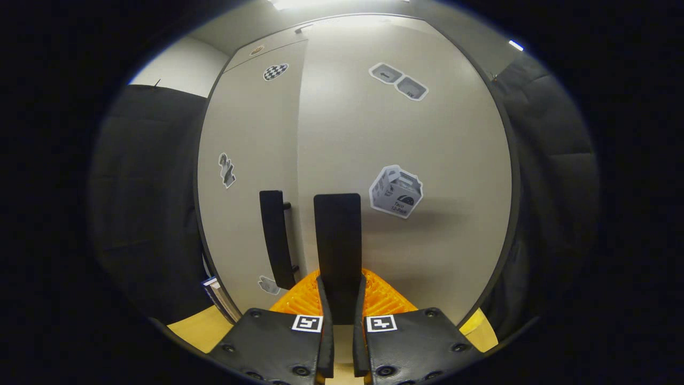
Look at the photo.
**Ranking the point at column 344, row 290 and the carry box at column 397, row 190 by distance from the camera, which comes out farther?
(1) the point at column 344, row 290 (2) the carry box at column 397, row 190**
2

**how far between the carry box at column 397, row 190 and the point at column 344, row 290
(1) 21.4 cm (2) 10.5 cm**
2

**What's the camera-distance offset of the point at column 218, row 244 beyond the point at column 411, row 290?
(1) 10.4 cm (2) 5.5 cm**
1

**Which one's further back, the point at column 387, row 294 or the point at column 254, row 119?
(1) the point at column 254, row 119 (2) the point at column 387, row 294**
1

**Which is closer: the point at column 309, row 116, the point at column 258, row 246?
(1) the point at column 258, row 246 (2) the point at column 309, row 116**
2

